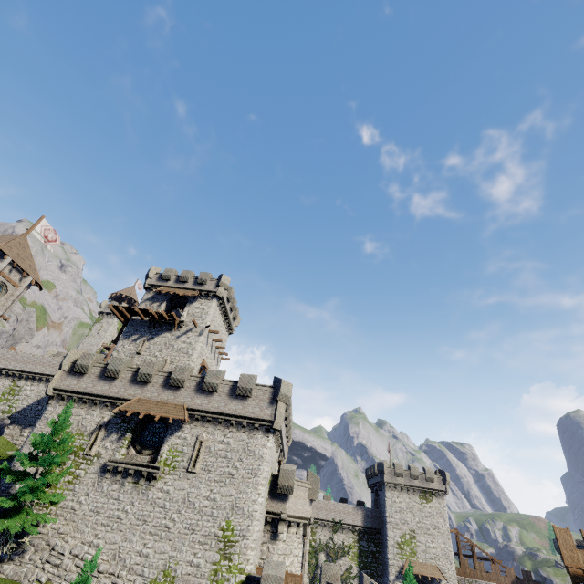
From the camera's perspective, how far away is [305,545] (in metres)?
26.0

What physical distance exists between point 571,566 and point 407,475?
103 feet

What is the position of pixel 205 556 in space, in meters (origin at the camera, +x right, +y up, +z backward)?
(-5.69, -17.44, -19.28)

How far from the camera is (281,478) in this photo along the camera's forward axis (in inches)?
982

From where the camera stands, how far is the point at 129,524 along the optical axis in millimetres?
20281

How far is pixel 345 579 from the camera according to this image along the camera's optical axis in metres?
43.7

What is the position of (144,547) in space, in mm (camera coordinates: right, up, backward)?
(-9873, -17087, -19562)

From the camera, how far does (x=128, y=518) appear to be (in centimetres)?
2047

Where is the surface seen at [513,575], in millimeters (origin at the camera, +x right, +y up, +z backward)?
(32278, -41329, -42594)

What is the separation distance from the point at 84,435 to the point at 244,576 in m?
16.0

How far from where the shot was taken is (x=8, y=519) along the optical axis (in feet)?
55.7

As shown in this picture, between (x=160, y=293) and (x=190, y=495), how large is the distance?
25044 mm

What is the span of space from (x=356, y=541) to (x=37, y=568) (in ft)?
146

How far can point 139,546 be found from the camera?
64.3 feet

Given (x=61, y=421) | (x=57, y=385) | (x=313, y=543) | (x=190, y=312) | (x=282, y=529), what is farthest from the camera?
(x=313, y=543)

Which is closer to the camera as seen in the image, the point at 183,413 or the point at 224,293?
the point at 183,413

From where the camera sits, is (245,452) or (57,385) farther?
(57,385)

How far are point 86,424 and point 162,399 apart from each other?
20.7 ft

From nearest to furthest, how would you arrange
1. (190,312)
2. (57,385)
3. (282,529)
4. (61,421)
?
(61,421) < (282,529) < (57,385) < (190,312)

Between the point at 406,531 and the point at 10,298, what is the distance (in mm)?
62586

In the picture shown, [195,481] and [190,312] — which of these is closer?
[195,481]

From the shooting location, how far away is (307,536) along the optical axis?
25.0 metres

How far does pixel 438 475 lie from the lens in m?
49.0
